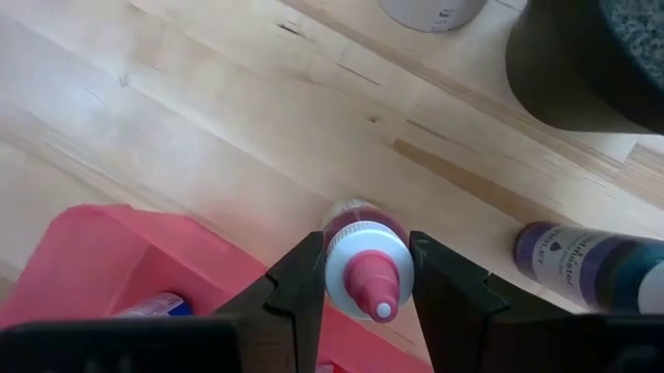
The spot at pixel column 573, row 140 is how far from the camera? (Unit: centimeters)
18.9
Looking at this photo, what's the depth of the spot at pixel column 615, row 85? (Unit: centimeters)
10.6
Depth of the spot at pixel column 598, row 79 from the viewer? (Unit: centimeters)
11.2
